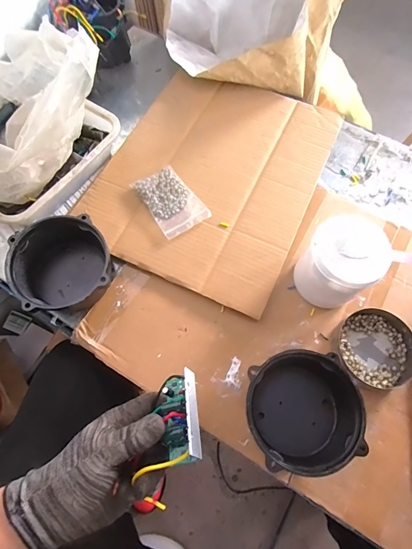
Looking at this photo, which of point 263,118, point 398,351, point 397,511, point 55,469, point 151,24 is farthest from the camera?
point 151,24

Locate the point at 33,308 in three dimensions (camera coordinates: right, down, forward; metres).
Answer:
(-0.213, 0.042, 0.416)

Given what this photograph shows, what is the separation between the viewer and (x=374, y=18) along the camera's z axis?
1748mm

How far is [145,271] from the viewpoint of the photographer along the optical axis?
498 millimetres

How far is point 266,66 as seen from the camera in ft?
1.959

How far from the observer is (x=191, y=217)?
524 millimetres

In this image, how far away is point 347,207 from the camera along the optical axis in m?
0.572

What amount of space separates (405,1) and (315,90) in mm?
1764

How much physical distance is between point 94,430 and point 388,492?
1.159ft

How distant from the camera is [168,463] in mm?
297

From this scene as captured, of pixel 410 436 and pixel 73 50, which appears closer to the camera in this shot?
pixel 73 50

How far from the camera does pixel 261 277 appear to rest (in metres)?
0.491

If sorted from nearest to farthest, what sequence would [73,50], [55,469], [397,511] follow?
[55,469] → [73,50] → [397,511]

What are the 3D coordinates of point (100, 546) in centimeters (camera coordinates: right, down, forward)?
(-12.7, 32.5, 40.2)

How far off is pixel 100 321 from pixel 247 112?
0.454 metres

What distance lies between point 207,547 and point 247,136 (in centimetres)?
93.5

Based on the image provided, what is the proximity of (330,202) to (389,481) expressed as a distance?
409 mm

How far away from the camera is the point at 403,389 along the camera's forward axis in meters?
0.449

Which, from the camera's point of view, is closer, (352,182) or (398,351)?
(398,351)

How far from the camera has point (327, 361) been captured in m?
0.390

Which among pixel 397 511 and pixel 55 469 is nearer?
pixel 55 469

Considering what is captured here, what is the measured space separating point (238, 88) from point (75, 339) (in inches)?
21.14

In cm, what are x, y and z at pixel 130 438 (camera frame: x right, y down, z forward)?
(-6.8, 14.9, 30.6)
